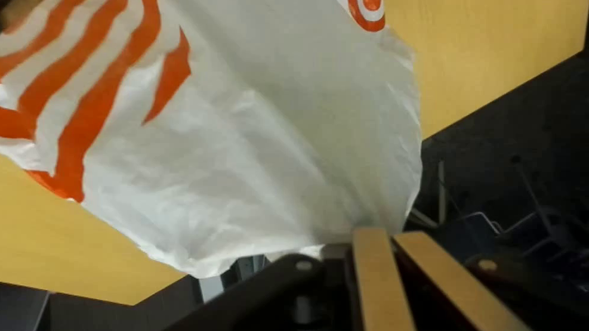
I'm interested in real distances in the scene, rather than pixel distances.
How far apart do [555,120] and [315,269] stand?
3208mm

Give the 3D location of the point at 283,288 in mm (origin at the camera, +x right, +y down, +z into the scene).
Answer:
(-3, 30, 107)

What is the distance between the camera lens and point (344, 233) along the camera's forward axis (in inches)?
5.59

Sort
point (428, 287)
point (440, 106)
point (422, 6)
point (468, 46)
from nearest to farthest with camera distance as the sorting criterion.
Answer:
1. point (428, 287)
2. point (422, 6)
3. point (468, 46)
4. point (440, 106)

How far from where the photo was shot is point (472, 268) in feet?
0.406

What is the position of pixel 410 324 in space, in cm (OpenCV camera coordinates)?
(2.3, 3.2, 8.9)

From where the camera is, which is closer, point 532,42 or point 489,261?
point 489,261

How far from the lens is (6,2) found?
13.62 inches

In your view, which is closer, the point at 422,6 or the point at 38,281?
the point at 422,6

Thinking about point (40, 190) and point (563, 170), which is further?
point (563, 170)

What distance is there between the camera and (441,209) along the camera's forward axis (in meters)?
3.203

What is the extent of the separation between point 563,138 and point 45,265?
3.201 meters

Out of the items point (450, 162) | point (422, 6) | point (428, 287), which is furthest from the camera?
point (450, 162)

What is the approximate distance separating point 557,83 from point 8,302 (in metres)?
2.817

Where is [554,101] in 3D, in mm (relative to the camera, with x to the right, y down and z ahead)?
(1574, -390, 2693)

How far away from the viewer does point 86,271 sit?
2.263ft

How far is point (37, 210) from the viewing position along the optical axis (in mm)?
544

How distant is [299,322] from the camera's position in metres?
0.120

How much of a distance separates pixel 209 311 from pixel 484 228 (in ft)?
10.661

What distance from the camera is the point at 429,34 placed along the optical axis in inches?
20.74

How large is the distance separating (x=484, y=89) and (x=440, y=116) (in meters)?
0.072

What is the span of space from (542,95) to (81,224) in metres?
2.742

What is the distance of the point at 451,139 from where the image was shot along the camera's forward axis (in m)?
2.931
